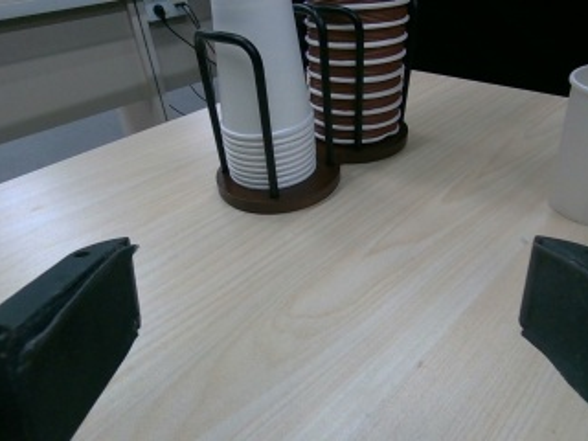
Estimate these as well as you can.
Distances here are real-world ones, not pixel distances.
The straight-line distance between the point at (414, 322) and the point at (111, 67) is 1556 mm.
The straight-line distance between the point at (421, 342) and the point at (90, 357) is 173 mm.
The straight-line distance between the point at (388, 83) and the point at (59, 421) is 335 mm.
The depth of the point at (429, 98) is 484 mm.
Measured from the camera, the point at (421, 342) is 206 mm away.
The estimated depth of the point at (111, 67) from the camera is 1447 mm.
